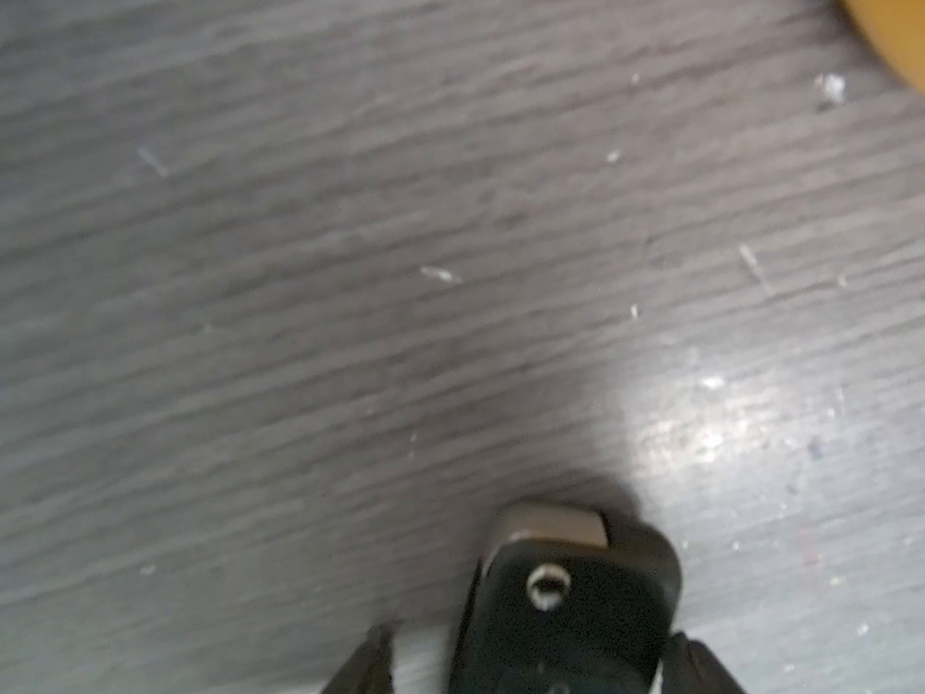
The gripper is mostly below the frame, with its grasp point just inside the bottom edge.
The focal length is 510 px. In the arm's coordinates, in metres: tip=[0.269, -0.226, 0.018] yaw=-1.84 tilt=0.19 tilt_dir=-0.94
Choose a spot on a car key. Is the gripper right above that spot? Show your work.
Car key: at (557, 680)
Where the gripper would land: (520, 674)
Offset right in the image ≈ 0.004 m
Offset up in the image ≈ 0.012 m
Image right, in the arm's axes = (cos(yaw), sin(yaw)) = (cos(-1.84), sin(-1.84)) = (-0.266, -0.964)
Image up, in the arm's axes = (-sin(yaw), cos(yaw)) = (0.964, -0.266)
Move = offset right * image right + offset up * image up = 0.004 * (-0.266, -0.964) + 0.012 * (0.964, -0.266) = (0.011, -0.007) m
New position = tip + move = (0.269, -0.226) + (0.011, -0.007) = (0.280, -0.233) m
Distance to move = sqrt(0.011^2 + (-0.007)^2) = 0.013 m
Lined up (within 0.02 m)? 0.013 < 0.02, so yes
